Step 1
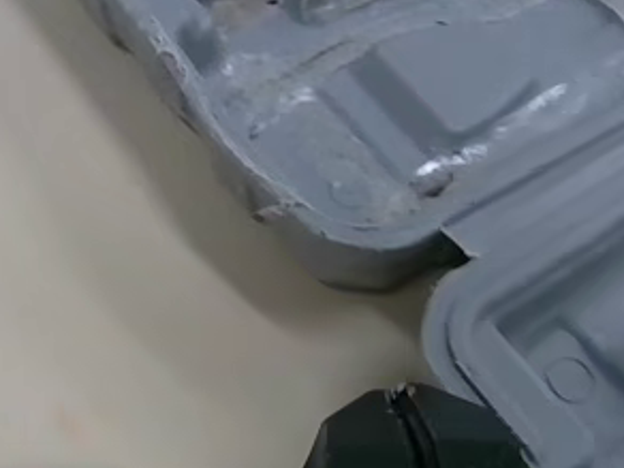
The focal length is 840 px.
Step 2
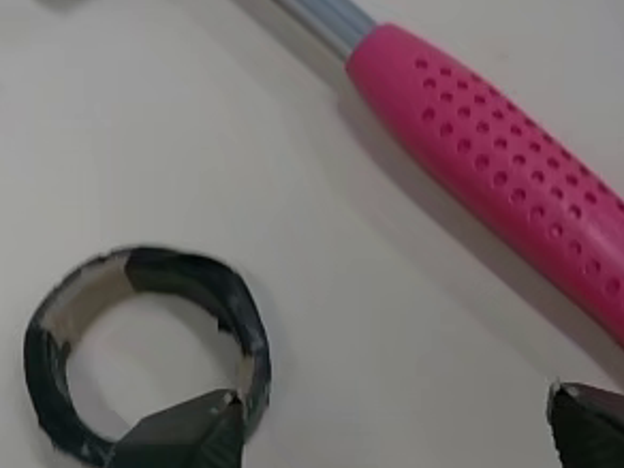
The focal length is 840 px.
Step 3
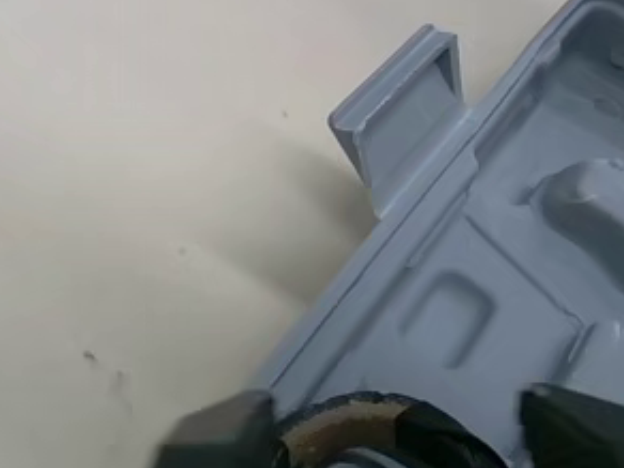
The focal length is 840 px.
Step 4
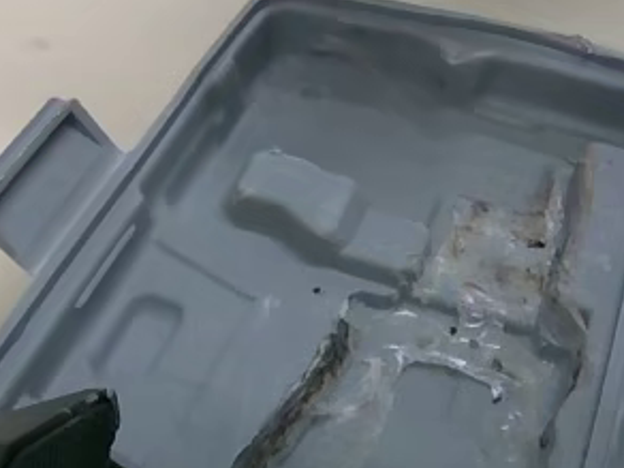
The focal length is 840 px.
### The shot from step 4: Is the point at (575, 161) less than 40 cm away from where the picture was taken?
Yes

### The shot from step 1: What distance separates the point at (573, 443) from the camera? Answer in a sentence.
The scene depth at the point at (573, 443) is 11.5 cm.

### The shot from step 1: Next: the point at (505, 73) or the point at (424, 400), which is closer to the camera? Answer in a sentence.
Of the point at (505, 73) and the point at (424, 400), the shallower in depth is the point at (424, 400).

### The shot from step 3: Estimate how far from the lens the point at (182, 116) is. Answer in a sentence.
The depth of the point at (182, 116) is 20.2 cm.

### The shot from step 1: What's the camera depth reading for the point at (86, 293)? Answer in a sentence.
Seen from the camera, the point at (86, 293) lies at a depth of 16.3 cm.

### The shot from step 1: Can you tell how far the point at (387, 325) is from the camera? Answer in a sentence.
The point at (387, 325) has a depth from the camera of 15.8 cm.

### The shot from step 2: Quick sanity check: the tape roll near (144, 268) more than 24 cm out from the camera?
No

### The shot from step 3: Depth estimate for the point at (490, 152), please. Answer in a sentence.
From the lens, the point at (490, 152) is about 19.4 cm away.

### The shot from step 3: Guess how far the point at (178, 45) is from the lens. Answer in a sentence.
The scene depth at the point at (178, 45) is 21.9 cm.

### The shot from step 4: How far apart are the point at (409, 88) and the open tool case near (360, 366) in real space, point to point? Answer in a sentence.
The vector from the point at (409, 88) to the open tool case near (360, 366) has a length of 9.6 cm.

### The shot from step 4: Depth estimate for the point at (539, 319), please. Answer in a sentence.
The z-distance from the camera to the point at (539, 319) is 18.0 cm.

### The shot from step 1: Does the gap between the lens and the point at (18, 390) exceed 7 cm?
Yes

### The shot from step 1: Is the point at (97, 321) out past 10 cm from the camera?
Yes

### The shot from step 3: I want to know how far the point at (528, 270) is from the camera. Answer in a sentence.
Judging by eye, the point at (528, 270) is 17.5 cm from the camera.

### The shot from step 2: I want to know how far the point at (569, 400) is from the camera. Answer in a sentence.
The estimated depth of the point at (569, 400) from the camera is 10.2 cm.

